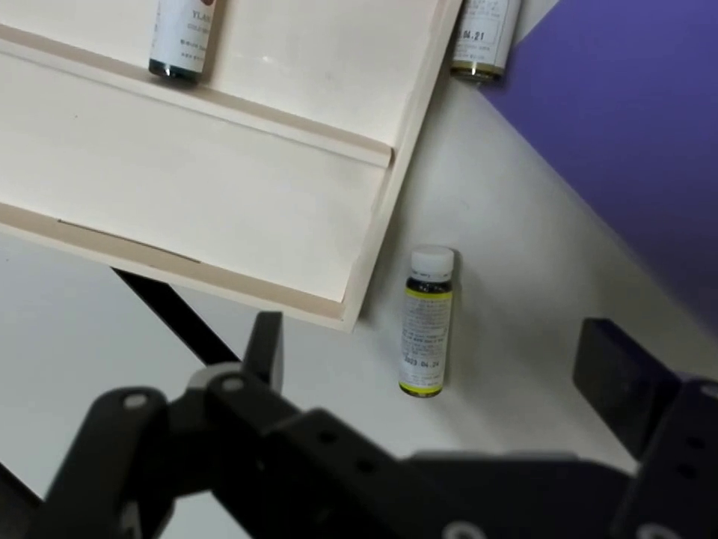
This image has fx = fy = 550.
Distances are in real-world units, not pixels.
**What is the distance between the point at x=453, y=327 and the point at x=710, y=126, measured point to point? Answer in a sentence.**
As the crow flies, the point at x=453, y=327 to the point at x=710, y=126 is 6.2 in.

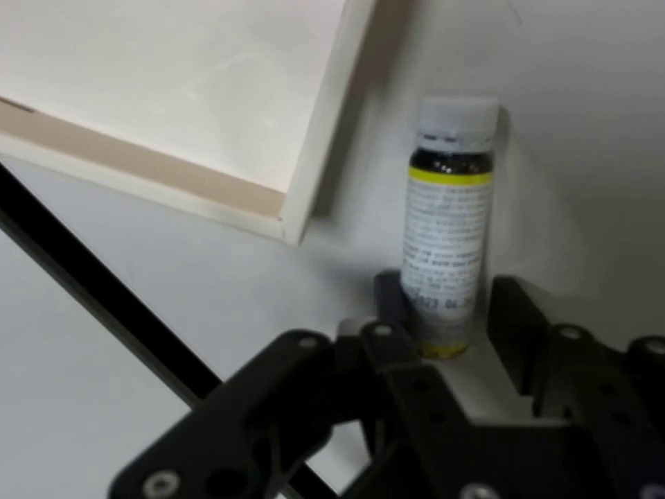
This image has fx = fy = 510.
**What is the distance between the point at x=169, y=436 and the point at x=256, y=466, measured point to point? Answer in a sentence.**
As the crow flies, the point at x=169, y=436 to the point at x=256, y=466 is 0.7 in.

